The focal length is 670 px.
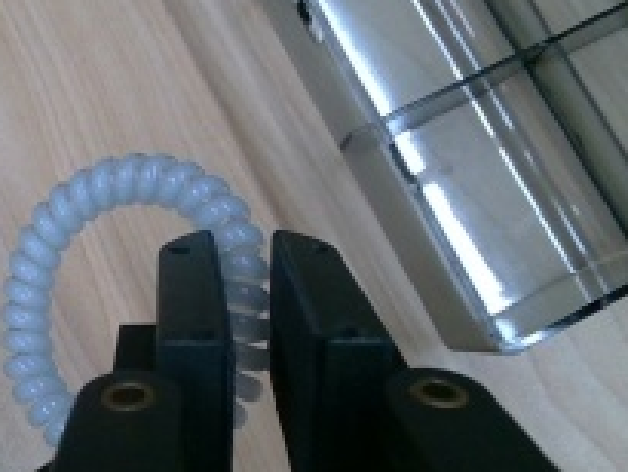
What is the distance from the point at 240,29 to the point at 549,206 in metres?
0.105

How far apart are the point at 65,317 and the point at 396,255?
9.6 centimetres

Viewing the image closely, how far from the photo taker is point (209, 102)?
0.196m

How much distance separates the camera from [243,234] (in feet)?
0.342

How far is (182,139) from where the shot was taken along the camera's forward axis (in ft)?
0.631

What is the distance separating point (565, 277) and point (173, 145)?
11.8cm

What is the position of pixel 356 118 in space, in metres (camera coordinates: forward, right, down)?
(0.199, 0.012, -0.034)

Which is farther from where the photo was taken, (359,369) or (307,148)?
(307,148)

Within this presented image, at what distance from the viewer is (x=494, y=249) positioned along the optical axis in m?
0.204

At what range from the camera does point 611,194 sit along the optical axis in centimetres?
21.3

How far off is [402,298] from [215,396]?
12.9cm

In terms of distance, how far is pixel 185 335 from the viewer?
0.237 ft

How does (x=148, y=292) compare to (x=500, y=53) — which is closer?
(x=148, y=292)

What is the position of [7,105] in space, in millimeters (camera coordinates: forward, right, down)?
(184, -90, -39)

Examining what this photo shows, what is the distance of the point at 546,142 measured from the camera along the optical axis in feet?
0.695

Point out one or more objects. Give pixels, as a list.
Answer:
- white spiral hair tie (35,286)

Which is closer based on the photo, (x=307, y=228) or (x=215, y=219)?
(x=215, y=219)

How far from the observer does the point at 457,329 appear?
18.6 cm
